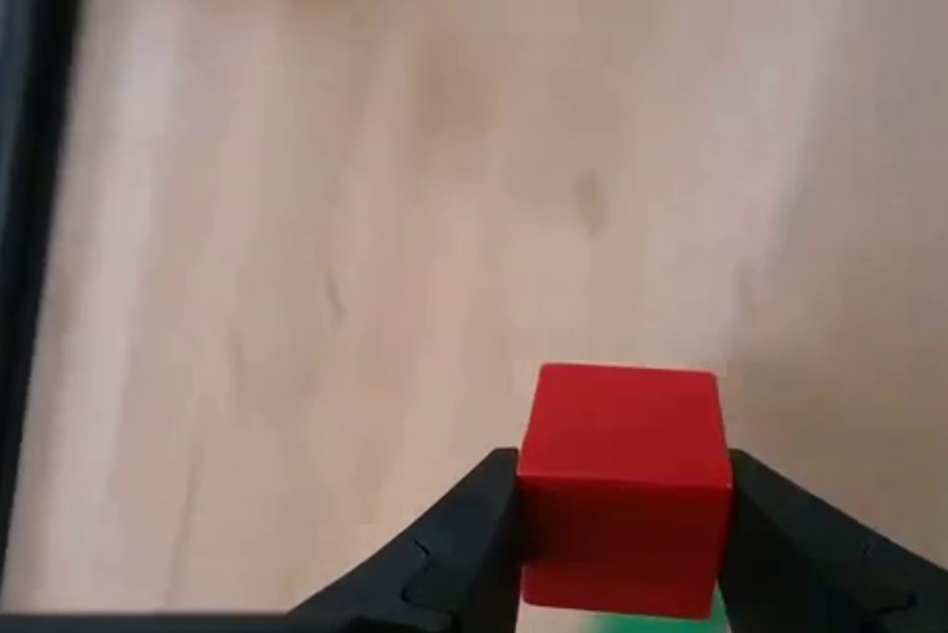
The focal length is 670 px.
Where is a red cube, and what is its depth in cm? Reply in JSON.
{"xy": [623, 488], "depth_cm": 9.0}
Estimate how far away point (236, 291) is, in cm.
25.0
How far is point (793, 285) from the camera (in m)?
0.169
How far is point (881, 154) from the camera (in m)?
0.159
